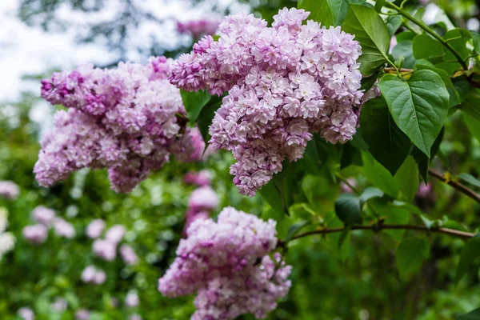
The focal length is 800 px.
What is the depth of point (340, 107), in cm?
78.0
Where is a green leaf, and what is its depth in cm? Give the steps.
Location: (418, 106)
Edge pixels: (392, 74), (430, 155)
Size in pixels = sqrt((430 - 392)^2 + (155 - 74)^2) = 89 px
Real size ≈ 8.5 cm
Depth = focal length * real size / size in pixels = 800 * 8.5 / 89 = 76.4 cm
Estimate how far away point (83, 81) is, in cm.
98.2
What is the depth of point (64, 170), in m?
1.008
